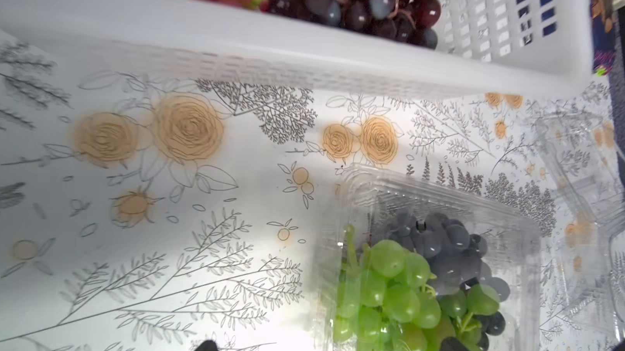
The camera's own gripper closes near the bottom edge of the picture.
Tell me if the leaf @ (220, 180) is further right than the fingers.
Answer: No.
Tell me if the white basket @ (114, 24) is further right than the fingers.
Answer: No.
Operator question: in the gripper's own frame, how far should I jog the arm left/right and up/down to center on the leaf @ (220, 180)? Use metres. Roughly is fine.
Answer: 0.07 left / 0.02 up
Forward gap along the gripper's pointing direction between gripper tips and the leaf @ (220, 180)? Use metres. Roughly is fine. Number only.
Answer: 0.10
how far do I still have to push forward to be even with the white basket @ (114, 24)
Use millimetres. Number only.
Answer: 15
